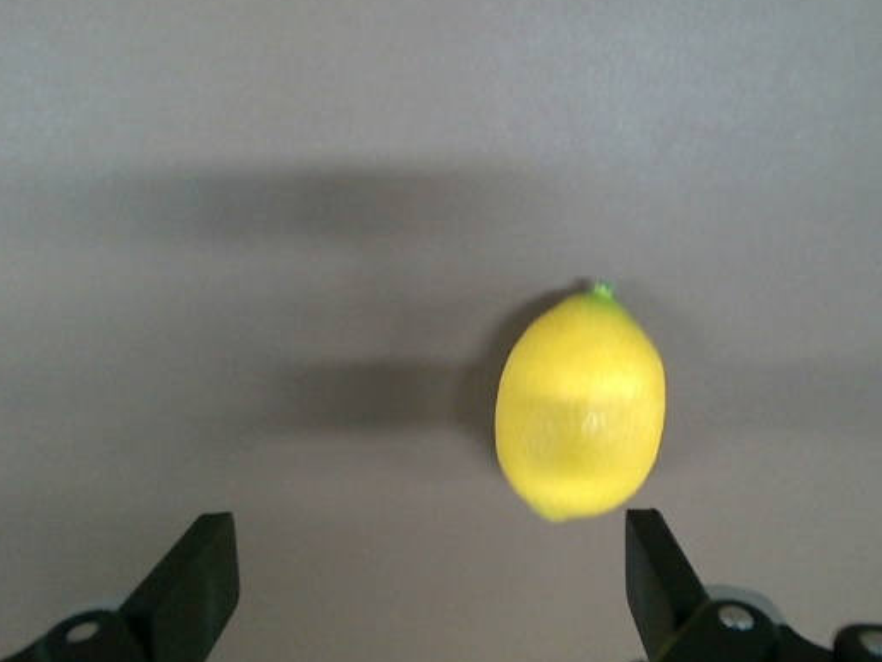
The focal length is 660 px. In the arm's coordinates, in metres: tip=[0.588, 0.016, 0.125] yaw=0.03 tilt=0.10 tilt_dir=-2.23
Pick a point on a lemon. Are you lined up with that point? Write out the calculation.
Lemon: pixel (582, 404)
Where the gripper would land: (465, 362)
Offset right in the image ≈ 0.044 m
Offset up in the image ≈ 0.004 m
Image right, in the arm's axes = (cos(yaw), sin(yaw)) = (cos(0.03), sin(0.03)) = (1.000, 0.030)
Image up, in the arm's axes = (-sin(yaw), cos(yaw)) = (-0.030, 1.000)
Move = offset right × image right + offset up × image up = 0.044 × (1.000, 0.030) + 0.004 × (-0.030, 1.000) = (0.044, 0.005) m
Goal = tip + move = (0.588, 0.016) + (0.044, 0.005) = (0.632, 0.021) m
Length of the move = √(0.044² + 0.005²) = 0.044 m
Lined up (within 0.02 m)? 0.044 ≥ 0.02, so no
